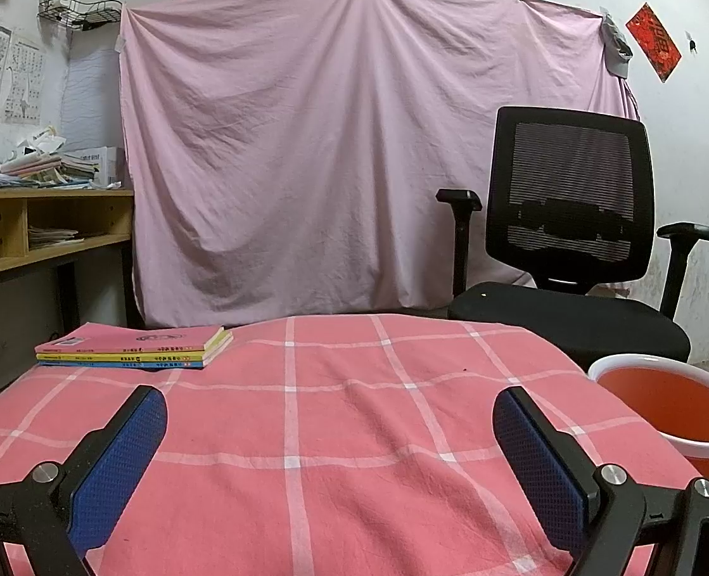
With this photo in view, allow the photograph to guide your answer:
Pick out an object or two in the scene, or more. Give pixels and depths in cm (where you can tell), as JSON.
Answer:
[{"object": "pink checked tablecloth", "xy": [324, 485], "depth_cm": 20.9}, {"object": "bucket", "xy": [666, 409]}]

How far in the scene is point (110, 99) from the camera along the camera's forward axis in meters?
1.010

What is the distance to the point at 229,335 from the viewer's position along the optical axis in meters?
0.455

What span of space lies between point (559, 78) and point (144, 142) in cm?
146.5

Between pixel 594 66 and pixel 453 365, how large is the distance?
1.503 metres

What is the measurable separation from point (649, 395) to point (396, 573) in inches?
22.00

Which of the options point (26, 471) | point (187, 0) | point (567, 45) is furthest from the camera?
point (567, 45)

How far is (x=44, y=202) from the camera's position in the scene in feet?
2.580

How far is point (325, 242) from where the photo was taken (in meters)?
1.178

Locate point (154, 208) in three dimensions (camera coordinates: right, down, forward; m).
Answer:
(-0.611, -0.244, 1.063)

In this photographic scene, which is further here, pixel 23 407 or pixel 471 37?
pixel 471 37

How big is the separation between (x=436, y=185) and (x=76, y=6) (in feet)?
4.623

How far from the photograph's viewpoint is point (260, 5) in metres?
0.996

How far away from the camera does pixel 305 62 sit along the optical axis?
106.0cm

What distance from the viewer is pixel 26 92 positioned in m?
0.779

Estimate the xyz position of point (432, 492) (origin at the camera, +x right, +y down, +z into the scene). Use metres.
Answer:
(0.047, 0.118, 0.200)

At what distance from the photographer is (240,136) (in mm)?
1086

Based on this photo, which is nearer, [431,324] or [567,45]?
[431,324]
